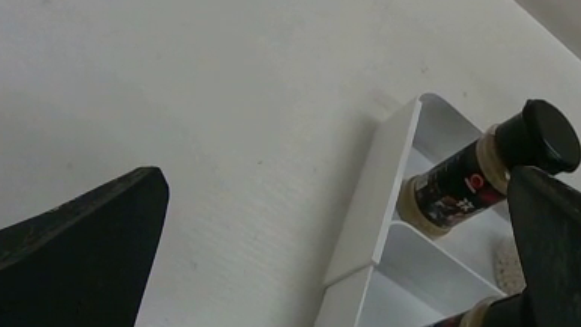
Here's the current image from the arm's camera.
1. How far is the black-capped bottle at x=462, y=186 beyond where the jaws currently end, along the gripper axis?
I'd say 3.5 in.
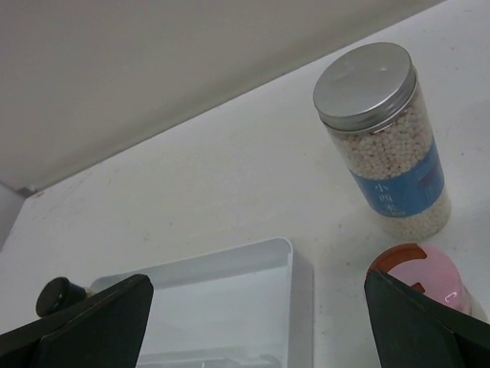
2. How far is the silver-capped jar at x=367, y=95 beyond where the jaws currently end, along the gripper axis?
I'd say 4.2 in.
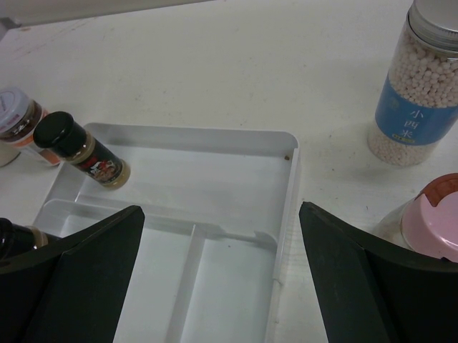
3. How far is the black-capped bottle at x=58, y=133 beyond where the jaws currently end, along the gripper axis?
I'd say 4.3 in.
